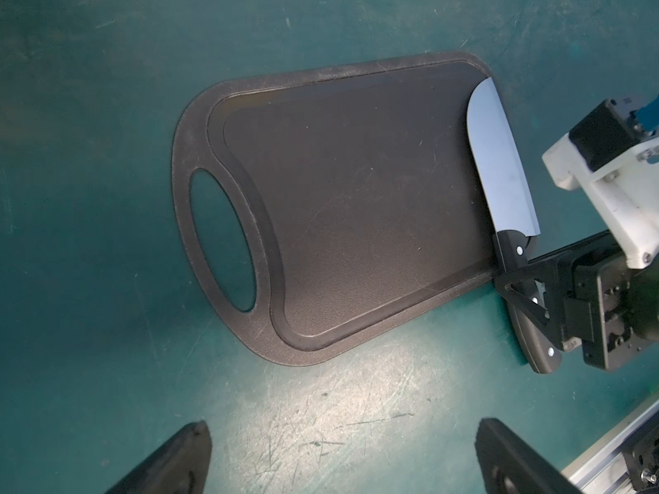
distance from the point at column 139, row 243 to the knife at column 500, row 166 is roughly 30 cm
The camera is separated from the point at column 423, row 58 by 25 cm.
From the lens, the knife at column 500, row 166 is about 26 cm away.
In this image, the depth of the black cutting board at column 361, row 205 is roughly 22 cm.
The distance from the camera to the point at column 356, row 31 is 24 cm.
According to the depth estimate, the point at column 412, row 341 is 23 cm from the camera.
